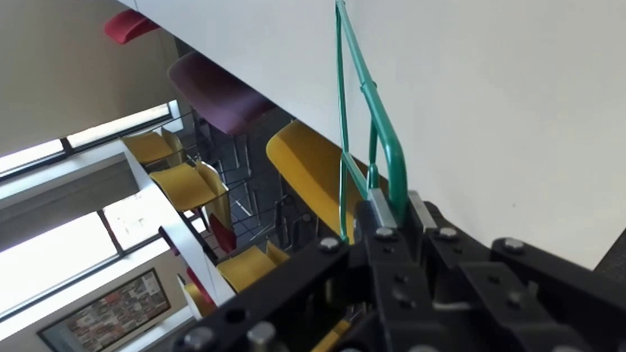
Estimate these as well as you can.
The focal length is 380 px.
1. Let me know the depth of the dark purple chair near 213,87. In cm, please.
123.7
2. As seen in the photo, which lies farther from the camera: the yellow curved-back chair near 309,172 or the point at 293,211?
point at 293,211
